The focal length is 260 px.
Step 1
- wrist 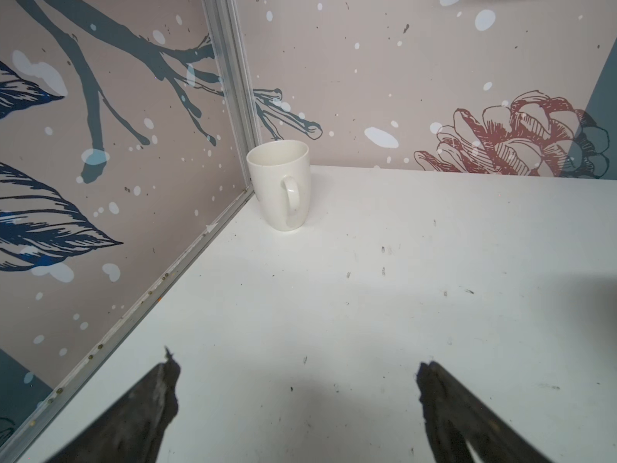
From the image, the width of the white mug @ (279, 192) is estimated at 0.074 m.
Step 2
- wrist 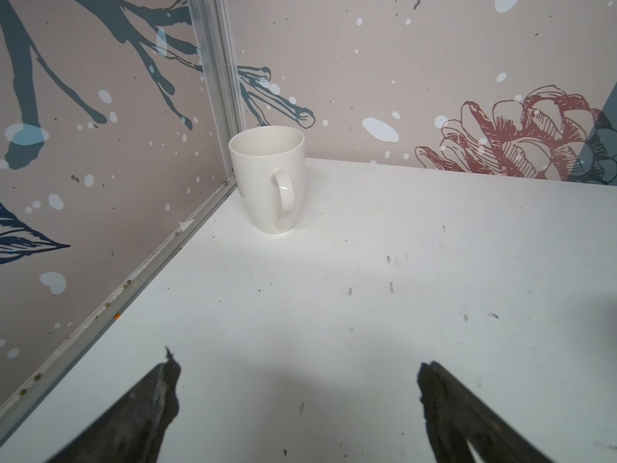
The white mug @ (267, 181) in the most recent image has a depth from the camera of 0.260 m.
